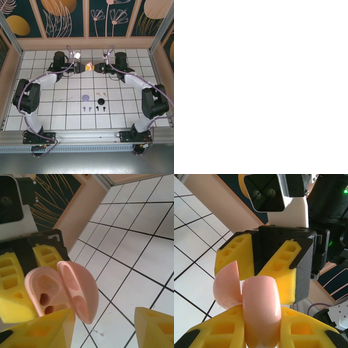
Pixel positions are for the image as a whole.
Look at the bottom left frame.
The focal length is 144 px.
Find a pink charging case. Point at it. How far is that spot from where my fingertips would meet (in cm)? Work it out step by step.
Where the fingertips would meet: pixel (104, 315), depth ~ 9.3 cm
Pink charging case: pixel (59, 290), depth ~ 9.9 cm
Forward = object depth - fingertip depth = 9.9 - 9.3 = 0.6 cm
Right of the fingertips ~ -3.1 cm
Down from the fingertips ~ -1.5 cm
Straight-line distance = sqrt(forward**2 + right**2 + down**2) = sqrt(0.6**2 + (-3.1)**2 + (-1.5)**2) = 3.5 cm
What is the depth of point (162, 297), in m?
0.275
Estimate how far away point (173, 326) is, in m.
0.070
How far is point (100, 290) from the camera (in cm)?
41.2
